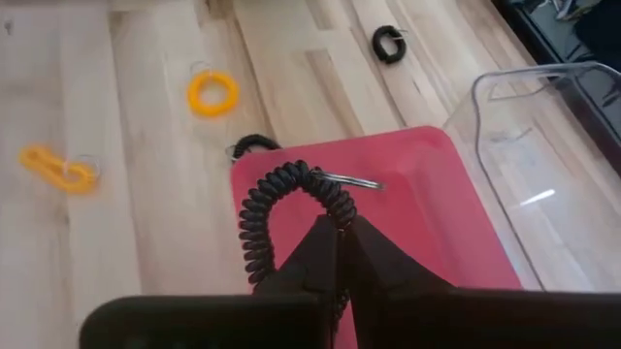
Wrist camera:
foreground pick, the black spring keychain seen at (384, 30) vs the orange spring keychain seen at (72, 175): The orange spring keychain
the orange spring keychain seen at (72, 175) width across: 2.2 centimetres
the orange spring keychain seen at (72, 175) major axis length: 6.7 centimetres
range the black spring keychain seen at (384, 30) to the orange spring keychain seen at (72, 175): 37.3 centimetres
